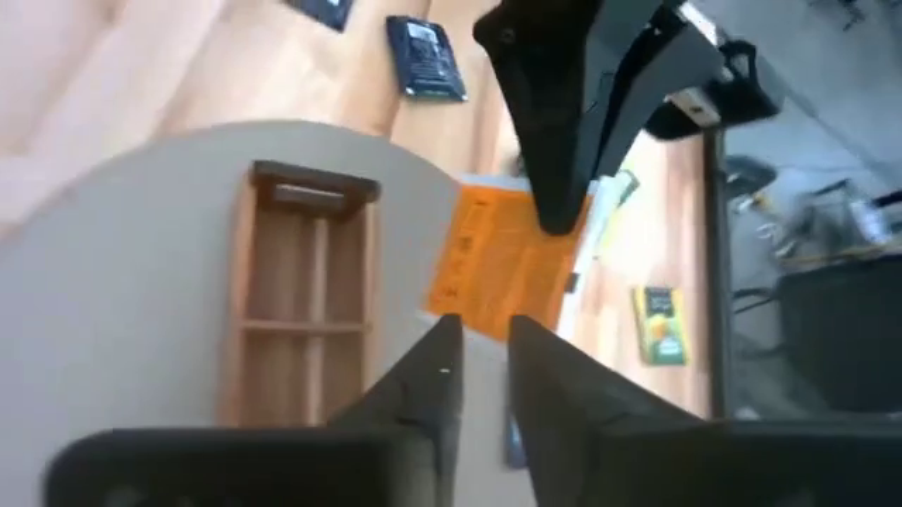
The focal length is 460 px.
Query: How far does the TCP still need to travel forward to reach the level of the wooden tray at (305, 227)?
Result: 184 millimetres.
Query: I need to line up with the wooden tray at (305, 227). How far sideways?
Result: Left by 102 millimetres.
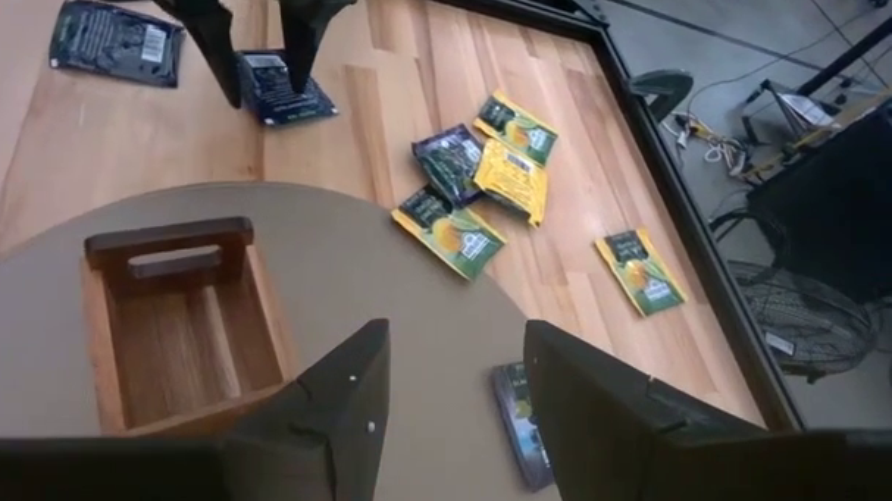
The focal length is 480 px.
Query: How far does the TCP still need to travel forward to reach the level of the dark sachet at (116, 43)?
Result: 263 millimetres.
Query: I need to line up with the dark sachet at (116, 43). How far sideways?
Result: Left by 221 millimetres.
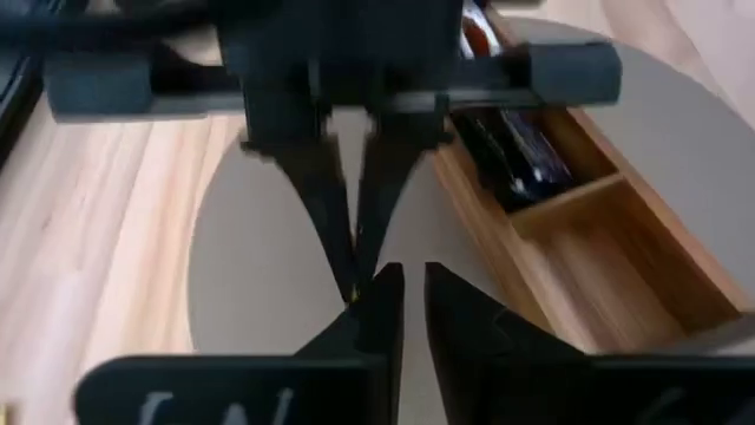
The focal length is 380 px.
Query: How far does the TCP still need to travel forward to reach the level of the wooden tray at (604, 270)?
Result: 90 millimetres.
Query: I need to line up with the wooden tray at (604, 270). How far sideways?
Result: Right by 113 millimetres.
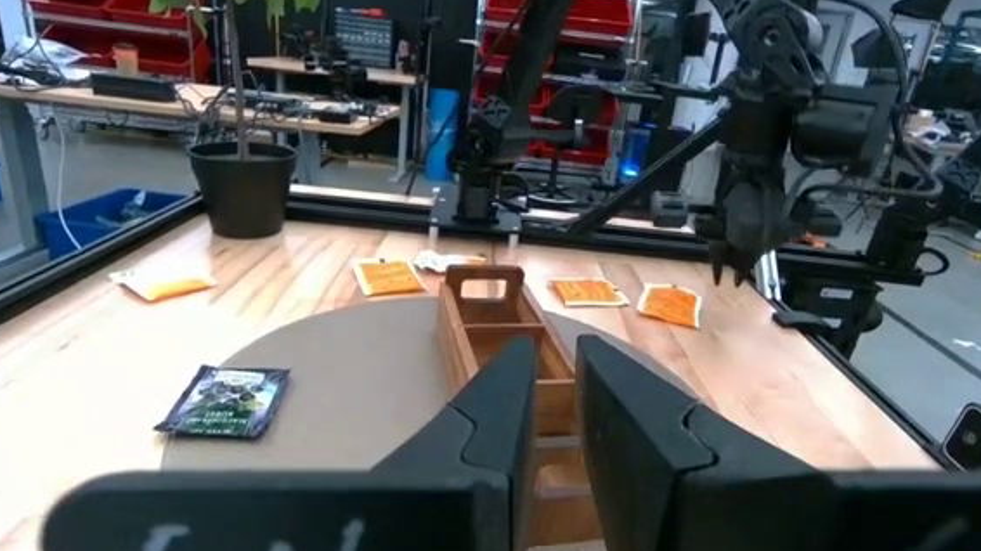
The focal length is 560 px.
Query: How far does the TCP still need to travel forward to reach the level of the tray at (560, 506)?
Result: 139 millimetres.
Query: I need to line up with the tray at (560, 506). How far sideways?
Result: Right by 19 millimetres.
